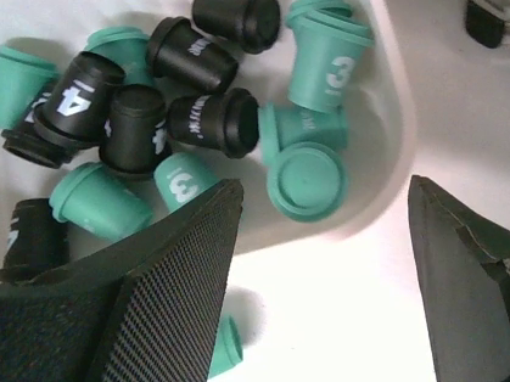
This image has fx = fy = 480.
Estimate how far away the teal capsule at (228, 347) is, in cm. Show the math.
Real span ~ 2.4 cm
Edge pixels: (224, 371), (234, 320)
Apparent span = sqrt((234 - 224)**2 + (371 - 320)**2) = 52 px
Distance from the camera = focal length * real span / apparent span = 480 * 2.4 / 52 = 22.2 cm
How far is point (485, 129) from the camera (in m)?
0.250
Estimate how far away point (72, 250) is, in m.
0.259
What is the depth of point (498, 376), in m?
0.072
